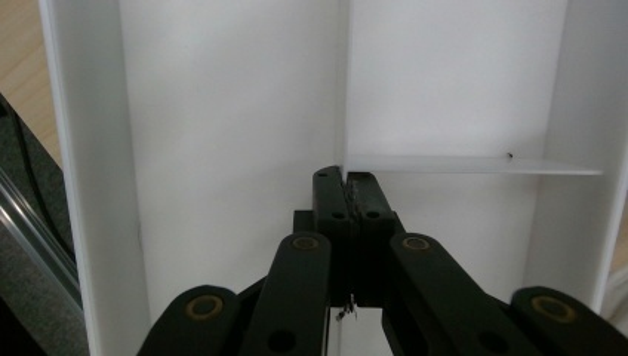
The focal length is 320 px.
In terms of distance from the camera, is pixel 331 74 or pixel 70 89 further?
pixel 331 74

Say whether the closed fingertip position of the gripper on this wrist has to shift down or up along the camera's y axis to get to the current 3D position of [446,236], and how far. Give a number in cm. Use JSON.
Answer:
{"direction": "down", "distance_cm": 2.6}

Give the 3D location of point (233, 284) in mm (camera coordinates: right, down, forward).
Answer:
(-49, 64, 194)

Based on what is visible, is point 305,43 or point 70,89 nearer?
point 70,89

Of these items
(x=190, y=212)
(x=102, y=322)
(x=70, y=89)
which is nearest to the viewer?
(x=70, y=89)

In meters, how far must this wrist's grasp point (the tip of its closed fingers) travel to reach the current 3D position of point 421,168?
0.05

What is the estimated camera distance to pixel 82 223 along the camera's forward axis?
0.13 meters

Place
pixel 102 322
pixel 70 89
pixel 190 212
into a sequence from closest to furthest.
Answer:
pixel 70 89 → pixel 102 322 → pixel 190 212

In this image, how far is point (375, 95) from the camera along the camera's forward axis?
0.559ft

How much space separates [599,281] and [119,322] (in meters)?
0.24

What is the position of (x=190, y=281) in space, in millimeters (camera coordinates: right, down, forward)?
(-75, 62, 194)

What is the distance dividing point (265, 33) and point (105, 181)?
0.358ft

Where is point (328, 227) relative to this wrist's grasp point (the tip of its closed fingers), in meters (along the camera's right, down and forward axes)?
(-0.006, 0.005, -0.030)

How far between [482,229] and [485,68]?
0.09 meters

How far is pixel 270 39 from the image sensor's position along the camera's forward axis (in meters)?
0.17

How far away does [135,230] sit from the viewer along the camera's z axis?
0.599 ft

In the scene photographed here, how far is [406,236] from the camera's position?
3.03 inches

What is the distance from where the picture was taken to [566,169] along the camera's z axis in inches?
5.73

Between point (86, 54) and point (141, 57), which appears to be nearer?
point (86, 54)

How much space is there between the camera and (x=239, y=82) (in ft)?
0.56

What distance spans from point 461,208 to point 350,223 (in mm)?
123

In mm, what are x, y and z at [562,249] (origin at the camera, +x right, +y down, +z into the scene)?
(132, 38, 169)

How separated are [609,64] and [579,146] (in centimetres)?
3.9

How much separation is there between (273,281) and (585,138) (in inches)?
6.67

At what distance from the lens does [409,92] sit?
170 mm

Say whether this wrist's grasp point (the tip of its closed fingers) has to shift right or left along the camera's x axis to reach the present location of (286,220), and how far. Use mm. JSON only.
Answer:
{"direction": "left", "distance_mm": 25}

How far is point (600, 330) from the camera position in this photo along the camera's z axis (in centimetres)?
5.0
